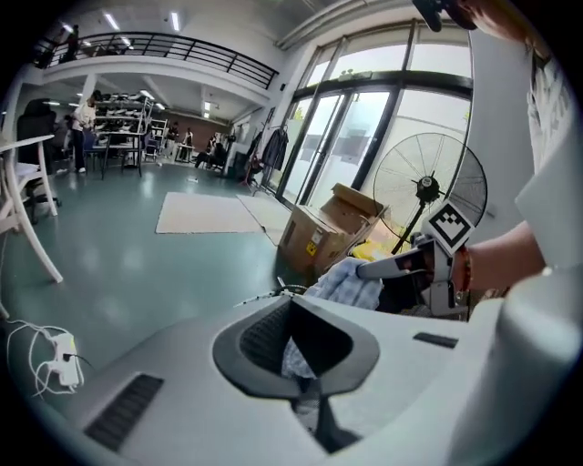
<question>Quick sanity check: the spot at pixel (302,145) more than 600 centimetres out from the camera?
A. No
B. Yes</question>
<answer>A</answer>
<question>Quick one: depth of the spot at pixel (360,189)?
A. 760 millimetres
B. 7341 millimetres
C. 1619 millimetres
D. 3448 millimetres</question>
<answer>C</answer>
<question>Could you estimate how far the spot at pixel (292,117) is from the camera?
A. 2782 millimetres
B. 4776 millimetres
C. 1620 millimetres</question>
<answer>A</answer>
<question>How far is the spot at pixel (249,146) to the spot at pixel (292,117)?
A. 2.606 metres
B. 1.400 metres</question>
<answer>B</answer>
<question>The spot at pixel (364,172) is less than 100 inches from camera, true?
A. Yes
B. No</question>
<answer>A</answer>
